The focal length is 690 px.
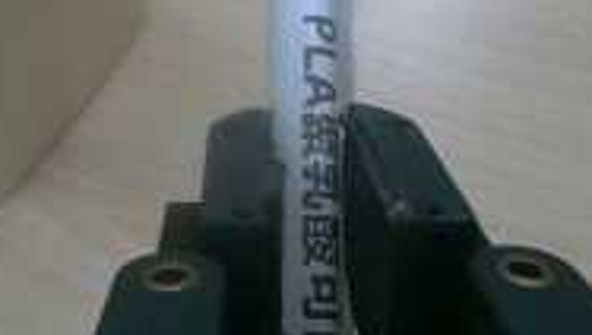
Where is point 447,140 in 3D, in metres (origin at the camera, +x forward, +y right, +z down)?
(0.285, 0.061, -0.011)

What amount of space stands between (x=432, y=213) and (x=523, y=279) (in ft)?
0.038

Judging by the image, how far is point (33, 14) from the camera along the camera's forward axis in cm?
22.0

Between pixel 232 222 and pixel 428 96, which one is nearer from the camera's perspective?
pixel 232 222

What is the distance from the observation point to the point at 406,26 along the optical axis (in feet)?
1.058

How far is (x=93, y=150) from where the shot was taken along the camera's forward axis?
0.271 meters

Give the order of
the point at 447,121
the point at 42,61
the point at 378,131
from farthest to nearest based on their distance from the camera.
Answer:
the point at 447,121, the point at 42,61, the point at 378,131

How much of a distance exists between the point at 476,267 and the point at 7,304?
0.201m

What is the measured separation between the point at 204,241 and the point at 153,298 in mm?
12

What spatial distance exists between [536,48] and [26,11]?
22.2 cm

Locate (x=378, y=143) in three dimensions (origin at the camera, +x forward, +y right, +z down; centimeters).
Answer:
(9.1, 1.1, -0.3)

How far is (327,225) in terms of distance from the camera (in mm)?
95

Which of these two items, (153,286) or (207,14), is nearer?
(153,286)

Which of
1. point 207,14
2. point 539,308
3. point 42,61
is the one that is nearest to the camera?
point 539,308

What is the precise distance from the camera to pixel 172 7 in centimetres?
32.1

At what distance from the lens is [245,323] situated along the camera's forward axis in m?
0.079

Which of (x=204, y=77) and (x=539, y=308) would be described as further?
(x=204, y=77)

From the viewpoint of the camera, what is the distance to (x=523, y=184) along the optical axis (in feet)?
0.903

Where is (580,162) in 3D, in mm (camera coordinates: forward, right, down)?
(283, 113, -2)

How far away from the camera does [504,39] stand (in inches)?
12.66

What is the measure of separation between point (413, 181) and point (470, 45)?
0.251m

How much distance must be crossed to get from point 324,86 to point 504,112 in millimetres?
214

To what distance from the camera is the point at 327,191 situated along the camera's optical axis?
9.6 centimetres
